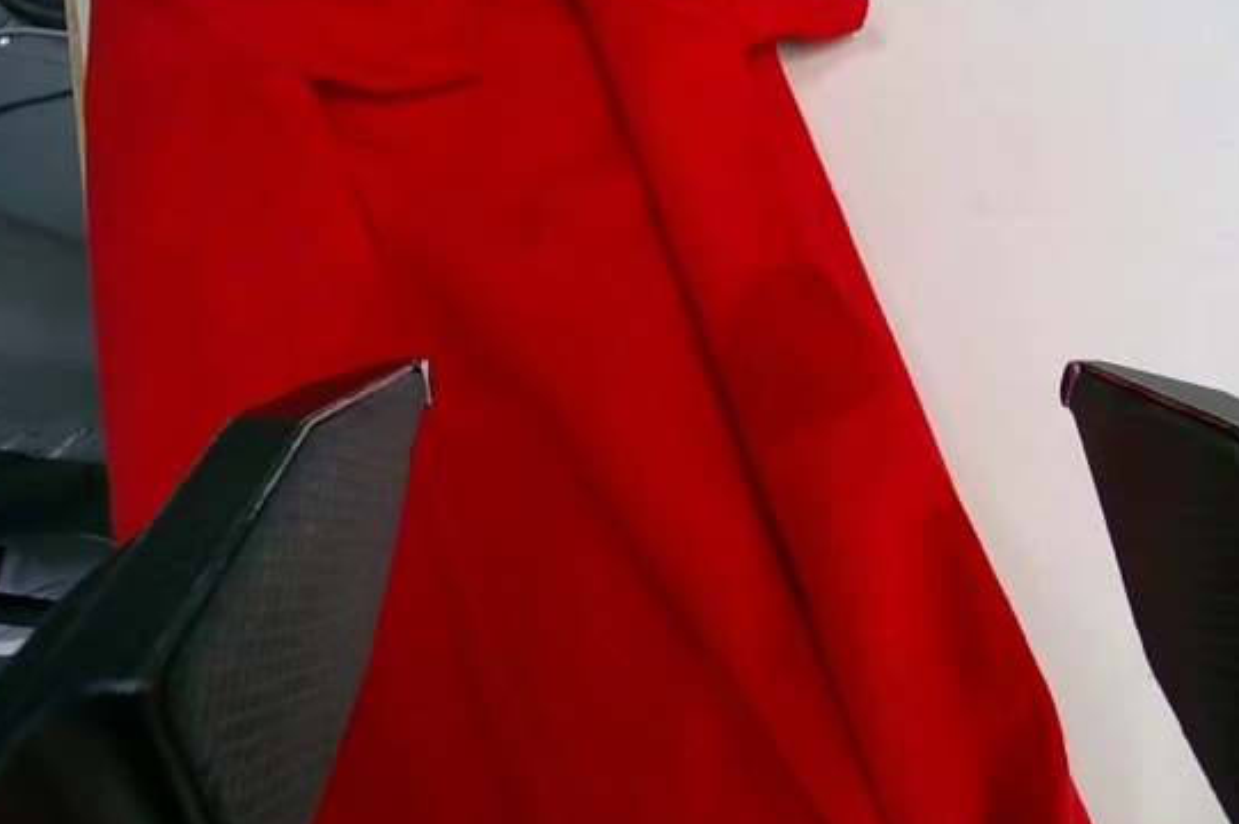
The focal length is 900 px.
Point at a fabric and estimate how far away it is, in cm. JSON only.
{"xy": [461, 117], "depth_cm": 23.5}
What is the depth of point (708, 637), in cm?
16.8
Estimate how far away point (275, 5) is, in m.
0.237
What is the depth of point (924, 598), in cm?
16.9
